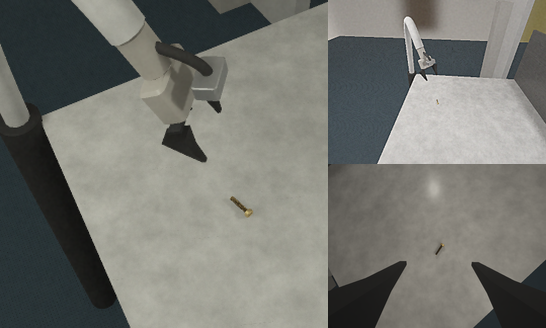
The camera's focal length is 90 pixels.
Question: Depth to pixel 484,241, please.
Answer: Roughly 300mm.

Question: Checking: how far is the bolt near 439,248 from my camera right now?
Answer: Roughly 301mm.

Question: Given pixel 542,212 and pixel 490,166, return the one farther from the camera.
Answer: Pixel 490,166.

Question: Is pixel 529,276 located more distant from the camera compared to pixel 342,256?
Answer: Yes.

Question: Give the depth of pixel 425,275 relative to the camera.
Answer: Roughly 302mm.

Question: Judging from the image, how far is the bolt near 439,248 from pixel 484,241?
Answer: Roughly 157mm.

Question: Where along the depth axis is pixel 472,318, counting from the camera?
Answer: Roughly 268mm.

